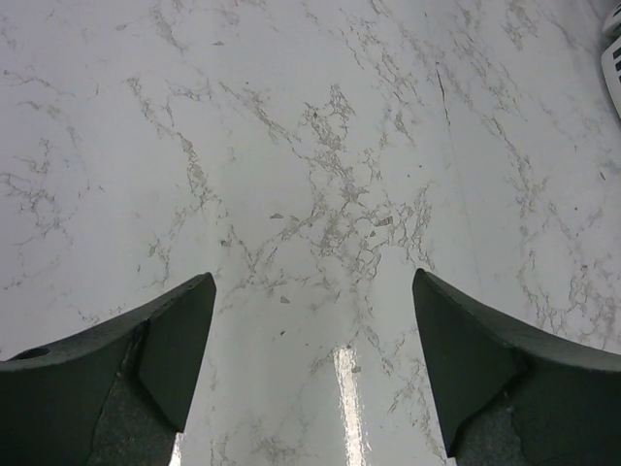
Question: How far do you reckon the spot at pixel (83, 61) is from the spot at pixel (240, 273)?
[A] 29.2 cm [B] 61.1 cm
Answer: [A] 29.2 cm

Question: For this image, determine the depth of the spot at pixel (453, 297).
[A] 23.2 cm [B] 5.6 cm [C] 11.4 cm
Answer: [C] 11.4 cm

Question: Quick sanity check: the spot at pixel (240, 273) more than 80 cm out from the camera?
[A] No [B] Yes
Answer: [A] No

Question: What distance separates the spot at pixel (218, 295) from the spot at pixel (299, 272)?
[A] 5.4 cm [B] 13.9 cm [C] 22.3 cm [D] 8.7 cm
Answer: [D] 8.7 cm

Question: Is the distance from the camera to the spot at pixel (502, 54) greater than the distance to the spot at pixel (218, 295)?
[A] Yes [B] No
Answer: [A] Yes

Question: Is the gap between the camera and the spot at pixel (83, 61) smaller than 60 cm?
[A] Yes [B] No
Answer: [A] Yes

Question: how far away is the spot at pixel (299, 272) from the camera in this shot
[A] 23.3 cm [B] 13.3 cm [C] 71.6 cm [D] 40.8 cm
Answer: [D] 40.8 cm

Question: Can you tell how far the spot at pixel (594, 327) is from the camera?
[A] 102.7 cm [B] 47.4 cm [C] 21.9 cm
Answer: [B] 47.4 cm

